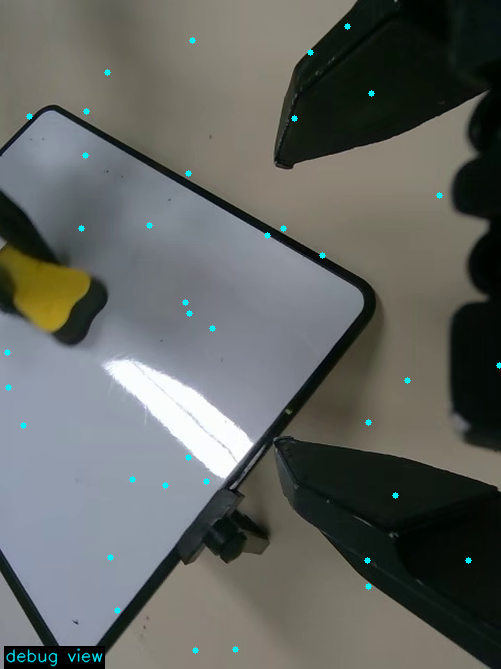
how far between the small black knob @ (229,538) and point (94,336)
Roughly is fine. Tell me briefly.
Roughly 109 mm.
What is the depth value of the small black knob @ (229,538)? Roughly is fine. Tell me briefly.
Approximately 137 mm.
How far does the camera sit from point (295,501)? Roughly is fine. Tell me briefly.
Estimated at 79 mm.
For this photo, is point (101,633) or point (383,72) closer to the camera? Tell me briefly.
Point (383,72) is nearer the lens.
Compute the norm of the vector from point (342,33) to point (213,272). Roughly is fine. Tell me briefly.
Looks like 130 mm.
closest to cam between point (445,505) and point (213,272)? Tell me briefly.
Point (445,505) is the nearer one.
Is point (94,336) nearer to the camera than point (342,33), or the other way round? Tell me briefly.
Closer: point (342,33)
